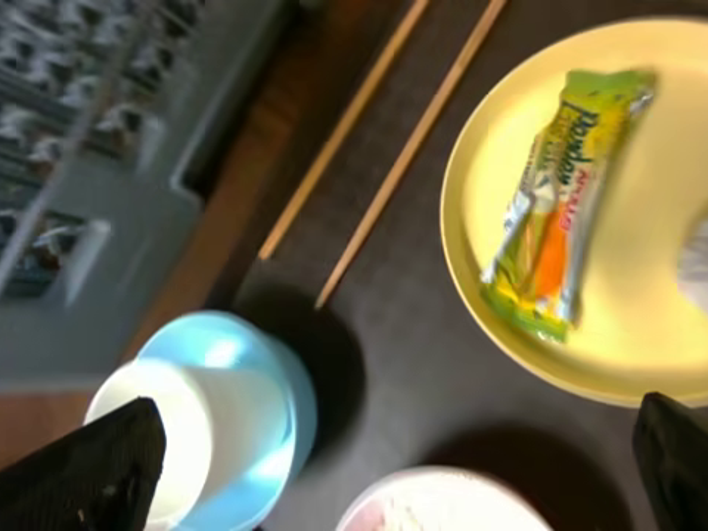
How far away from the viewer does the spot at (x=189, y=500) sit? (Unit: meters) 0.216 meters
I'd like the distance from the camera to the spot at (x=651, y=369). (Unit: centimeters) 21.5 centimeters
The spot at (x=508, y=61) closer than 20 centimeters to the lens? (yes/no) No
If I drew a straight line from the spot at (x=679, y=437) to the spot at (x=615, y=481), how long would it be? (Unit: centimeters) 17.6 centimeters
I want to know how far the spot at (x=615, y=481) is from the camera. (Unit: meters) 0.221 meters
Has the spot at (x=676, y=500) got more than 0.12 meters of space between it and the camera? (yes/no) No
